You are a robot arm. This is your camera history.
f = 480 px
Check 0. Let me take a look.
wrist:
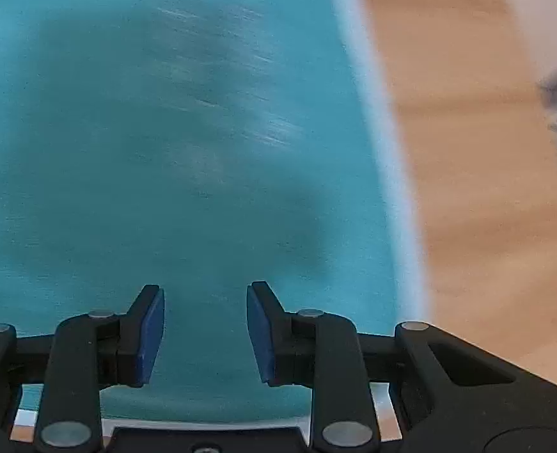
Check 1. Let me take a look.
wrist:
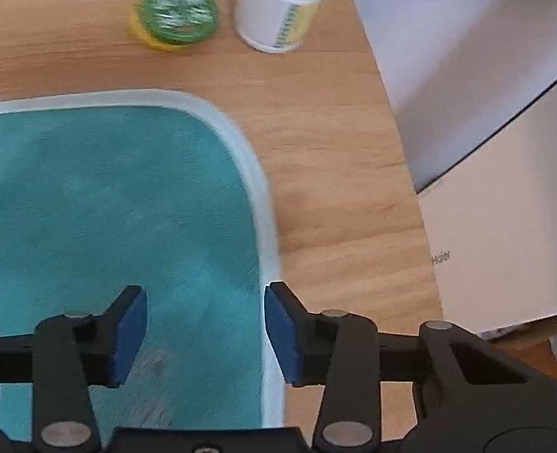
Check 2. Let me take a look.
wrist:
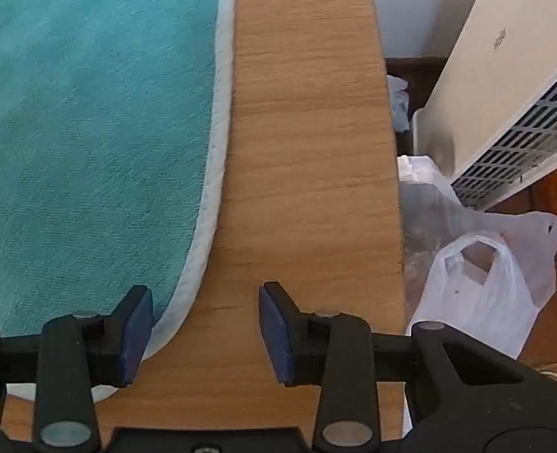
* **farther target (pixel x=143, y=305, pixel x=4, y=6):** Pixel x=4, y=6
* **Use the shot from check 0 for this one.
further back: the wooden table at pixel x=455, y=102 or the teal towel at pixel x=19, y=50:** The wooden table
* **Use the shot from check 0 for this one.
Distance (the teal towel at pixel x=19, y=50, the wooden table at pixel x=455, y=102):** 20.5 centimetres
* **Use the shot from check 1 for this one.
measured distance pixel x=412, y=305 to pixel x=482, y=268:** 20.6 centimetres
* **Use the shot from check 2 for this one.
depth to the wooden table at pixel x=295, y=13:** 18.1 centimetres
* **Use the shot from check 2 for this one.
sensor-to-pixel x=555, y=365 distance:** 82.6 centimetres
